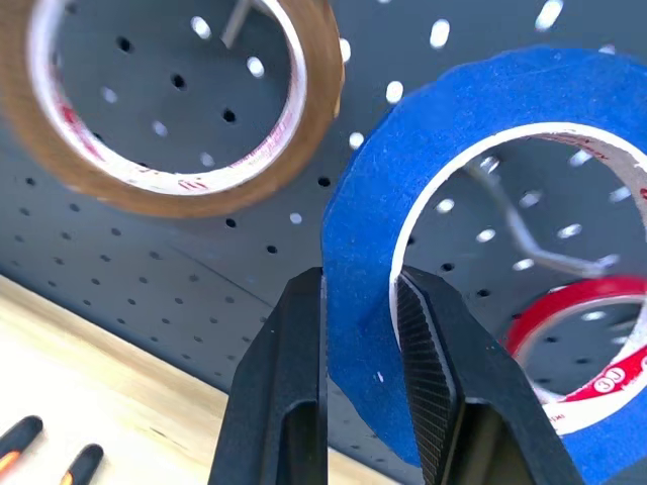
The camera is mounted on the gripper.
(1) Which of these is closer to the viewer: the surface at [318, 41] or the surface at [425, 302]?
Options: the surface at [318, 41] | the surface at [425, 302]
Solution: the surface at [425, 302]
(2) The surface at [353, 361] further away than the surface at [406, 22]?
Options: No | Yes
Solution: No
(3) camera to the surface at [308, 286] distance pls
Options: 8.5 cm | 16.9 cm | 33.4 cm
Solution: 8.5 cm
(4) Give me the depth of the surface at [381, 180].
Options: 15.0 cm | 9.5 cm
Solution: 9.5 cm
(5) Does the surface at [152, 311] fall at a range of less than 20 cm from the camera?
Options: Yes | No
Solution: No
